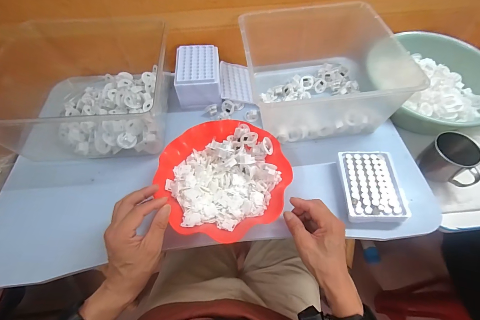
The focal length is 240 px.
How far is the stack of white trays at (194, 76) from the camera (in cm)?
58.0
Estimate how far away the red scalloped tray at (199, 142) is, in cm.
42.2
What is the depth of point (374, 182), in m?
0.42
